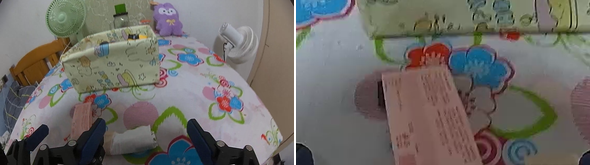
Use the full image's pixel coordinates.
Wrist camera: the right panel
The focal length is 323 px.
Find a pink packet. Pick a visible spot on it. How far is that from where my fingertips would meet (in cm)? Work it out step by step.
Where the fingertips would meet: at (443, 138), depth ~ 13.1 cm
Pink packet: at (435, 145), depth ~ 14.5 cm
Ahead = object depth - fingertip depth = 14.5 - 13.1 = 1.4 cm
Right of the fingertips ~ -0.4 cm
Down from the fingertips ~ 0.7 cm
Total distance = sqrt(ahead**2 + right**2 + down**2) = sqrt(1.4**2 + (-0.4)**2 + 0.7**2) = 1.6 cm
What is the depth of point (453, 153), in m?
0.141
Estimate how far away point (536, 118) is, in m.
0.167
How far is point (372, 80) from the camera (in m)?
0.192
